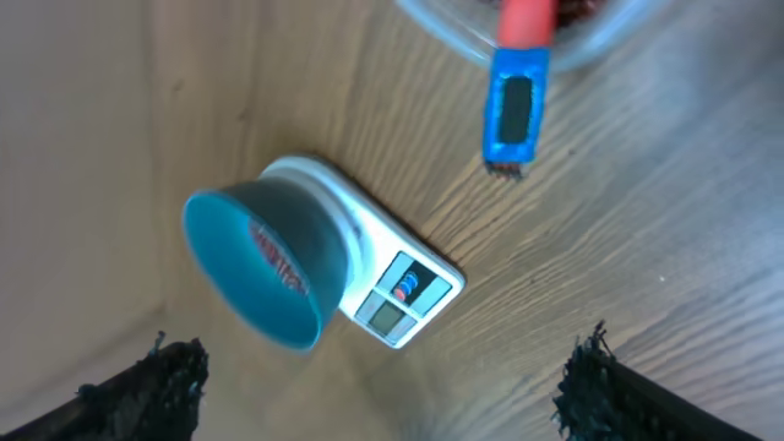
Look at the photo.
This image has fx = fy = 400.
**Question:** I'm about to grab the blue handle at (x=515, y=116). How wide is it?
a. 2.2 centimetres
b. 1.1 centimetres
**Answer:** a

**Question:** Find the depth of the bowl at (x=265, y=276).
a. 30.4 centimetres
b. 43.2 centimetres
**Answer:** b

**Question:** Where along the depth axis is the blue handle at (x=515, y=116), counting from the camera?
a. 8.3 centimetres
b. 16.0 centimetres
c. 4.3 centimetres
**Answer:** b

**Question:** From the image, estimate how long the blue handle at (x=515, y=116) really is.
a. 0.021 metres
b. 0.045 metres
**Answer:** b

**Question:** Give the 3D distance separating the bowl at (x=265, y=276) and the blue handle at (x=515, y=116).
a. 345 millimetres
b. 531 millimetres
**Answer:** a

